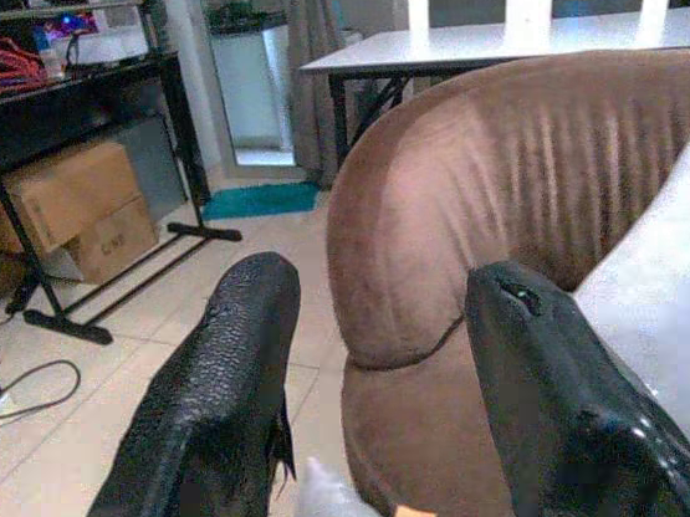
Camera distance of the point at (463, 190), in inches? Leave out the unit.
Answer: 29.9
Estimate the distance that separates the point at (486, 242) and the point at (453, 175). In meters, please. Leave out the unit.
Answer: 0.121
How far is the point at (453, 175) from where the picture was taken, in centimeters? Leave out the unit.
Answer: 75.3
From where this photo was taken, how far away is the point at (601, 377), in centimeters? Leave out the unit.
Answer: 6.4
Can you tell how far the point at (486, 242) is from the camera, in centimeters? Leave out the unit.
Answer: 78.8
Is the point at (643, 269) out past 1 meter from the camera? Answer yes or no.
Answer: No.
